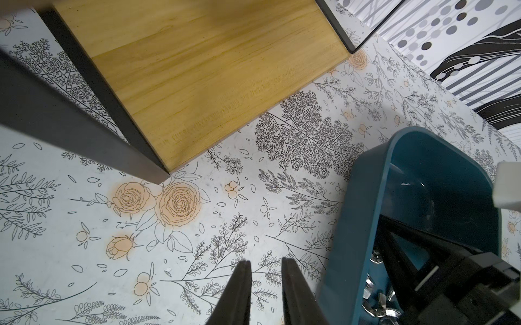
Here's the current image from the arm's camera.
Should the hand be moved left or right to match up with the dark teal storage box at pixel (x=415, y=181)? Right
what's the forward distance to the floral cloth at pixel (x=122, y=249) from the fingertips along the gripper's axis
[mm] 46mm
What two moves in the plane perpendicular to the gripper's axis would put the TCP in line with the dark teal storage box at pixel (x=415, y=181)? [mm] Right: 216mm, down: 49mm
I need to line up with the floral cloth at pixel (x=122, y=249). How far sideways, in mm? Left: 120mm
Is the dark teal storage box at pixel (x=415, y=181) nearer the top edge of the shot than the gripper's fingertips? Yes
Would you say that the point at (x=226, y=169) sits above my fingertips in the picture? Yes
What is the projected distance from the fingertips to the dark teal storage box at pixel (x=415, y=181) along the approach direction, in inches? 6.2in
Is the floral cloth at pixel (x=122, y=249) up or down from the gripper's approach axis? Down
